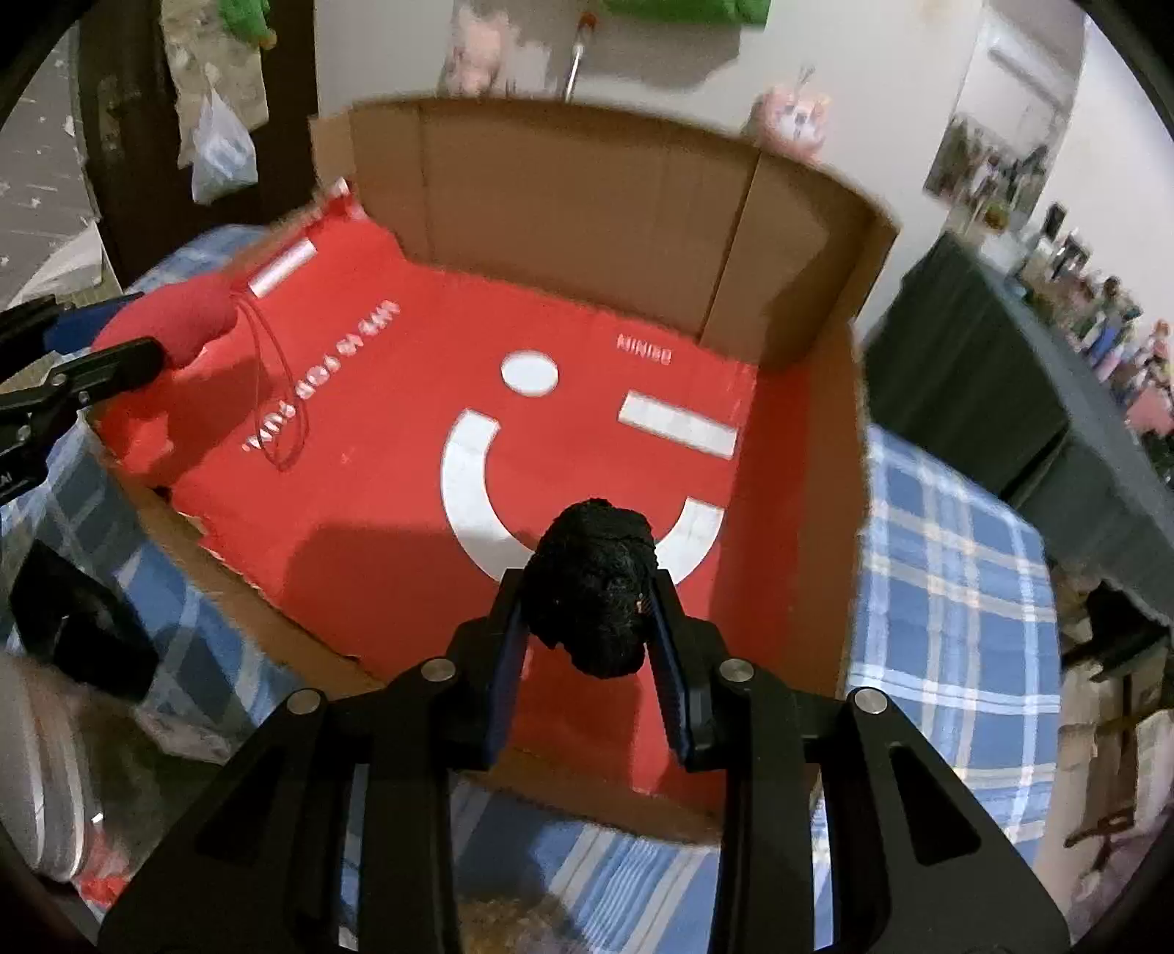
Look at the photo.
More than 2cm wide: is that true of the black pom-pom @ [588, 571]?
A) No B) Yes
B
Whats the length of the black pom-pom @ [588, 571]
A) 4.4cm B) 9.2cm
A
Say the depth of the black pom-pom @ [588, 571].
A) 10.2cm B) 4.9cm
A
